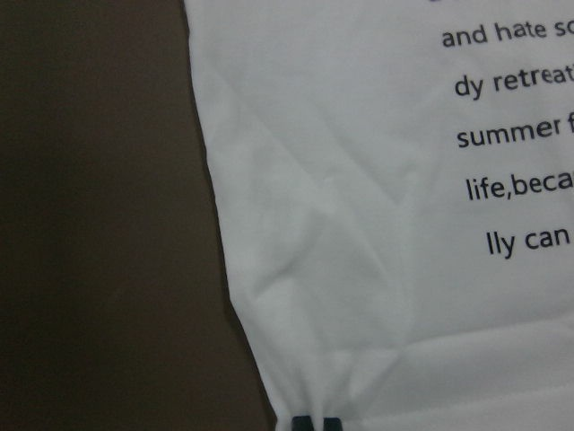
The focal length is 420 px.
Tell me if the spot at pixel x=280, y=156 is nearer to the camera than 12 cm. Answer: No
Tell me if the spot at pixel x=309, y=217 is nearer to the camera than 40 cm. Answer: Yes
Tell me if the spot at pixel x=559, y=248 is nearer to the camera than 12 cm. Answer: No
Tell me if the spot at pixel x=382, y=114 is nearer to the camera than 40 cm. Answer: Yes
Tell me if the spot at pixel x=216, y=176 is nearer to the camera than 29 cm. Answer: Yes
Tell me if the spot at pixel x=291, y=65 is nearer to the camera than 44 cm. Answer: Yes
